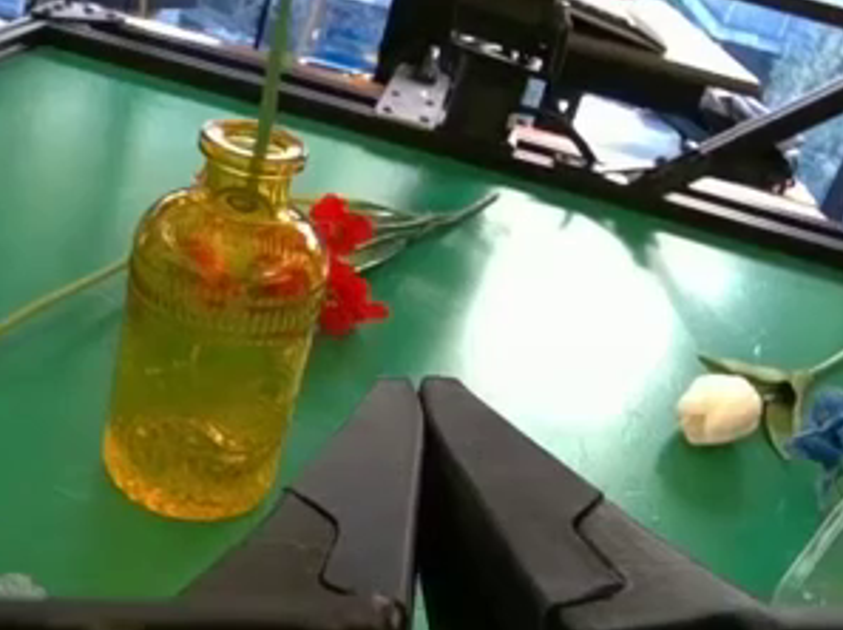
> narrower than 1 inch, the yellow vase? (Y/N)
N
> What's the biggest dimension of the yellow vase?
5.6 inches end to end.
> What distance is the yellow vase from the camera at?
Maybe 11.8 inches.
